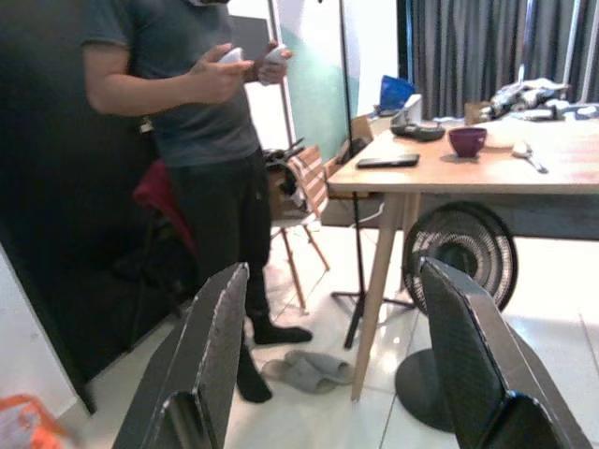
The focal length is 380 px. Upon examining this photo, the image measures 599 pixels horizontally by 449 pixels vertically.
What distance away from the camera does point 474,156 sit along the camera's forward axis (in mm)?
926

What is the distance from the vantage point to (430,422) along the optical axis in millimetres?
1011

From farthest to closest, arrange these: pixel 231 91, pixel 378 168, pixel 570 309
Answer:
pixel 570 309 → pixel 378 168 → pixel 231 91

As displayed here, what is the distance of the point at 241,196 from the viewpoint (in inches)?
42.10

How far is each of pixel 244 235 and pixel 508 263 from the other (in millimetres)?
735

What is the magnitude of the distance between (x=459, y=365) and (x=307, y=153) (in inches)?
56.70

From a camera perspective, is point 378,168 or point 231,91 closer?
point 231,91

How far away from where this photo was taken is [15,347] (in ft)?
3.094

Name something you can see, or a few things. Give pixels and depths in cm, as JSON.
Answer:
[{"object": "person", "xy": [201, 140], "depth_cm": 93.8}]

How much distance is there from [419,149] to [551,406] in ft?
3.501

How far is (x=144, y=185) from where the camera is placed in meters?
1.026

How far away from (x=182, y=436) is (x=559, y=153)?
102.2 centimetres

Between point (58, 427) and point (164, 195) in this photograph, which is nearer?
point (58, 427)

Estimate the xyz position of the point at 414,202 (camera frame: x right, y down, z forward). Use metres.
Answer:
(0.396, -0.081, 1.368)

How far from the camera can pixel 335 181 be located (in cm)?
92.0

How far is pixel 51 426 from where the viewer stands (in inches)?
31.87

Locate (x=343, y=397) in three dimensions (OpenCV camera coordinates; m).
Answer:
(0.118, 0.523, 1.141)

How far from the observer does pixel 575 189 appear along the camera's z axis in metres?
0.708
